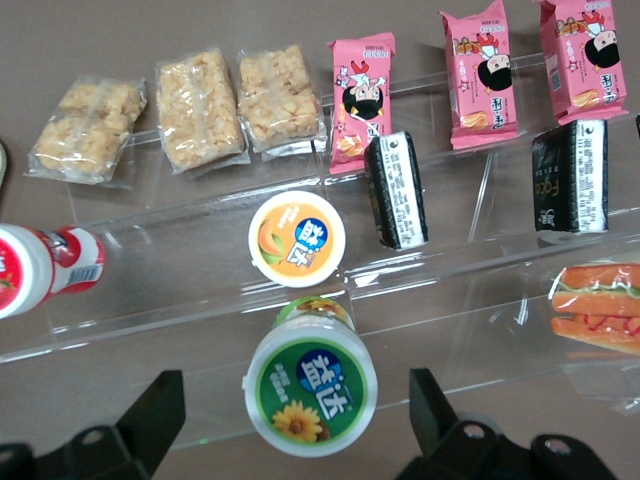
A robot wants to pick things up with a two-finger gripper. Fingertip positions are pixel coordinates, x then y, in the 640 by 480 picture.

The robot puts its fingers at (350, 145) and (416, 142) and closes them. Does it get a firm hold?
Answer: Yes

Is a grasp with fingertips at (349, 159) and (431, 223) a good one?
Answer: Yes

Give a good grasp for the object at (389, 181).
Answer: [[354, 202], [426, 189]]

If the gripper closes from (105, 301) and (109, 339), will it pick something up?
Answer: No

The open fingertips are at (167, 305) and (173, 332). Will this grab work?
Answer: Yes

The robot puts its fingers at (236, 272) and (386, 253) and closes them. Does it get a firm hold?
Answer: No

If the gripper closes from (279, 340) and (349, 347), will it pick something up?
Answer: No

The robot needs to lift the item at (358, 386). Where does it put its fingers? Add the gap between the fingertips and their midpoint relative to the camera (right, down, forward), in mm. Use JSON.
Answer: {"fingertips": [[233, 364], [391, 367]], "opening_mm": 76, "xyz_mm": [-6, 61, 186]}

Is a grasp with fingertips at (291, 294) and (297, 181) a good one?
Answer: No

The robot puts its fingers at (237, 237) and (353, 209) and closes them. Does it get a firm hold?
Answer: Yes

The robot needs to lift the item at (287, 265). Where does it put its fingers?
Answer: [[239, 250], [360, 240]]

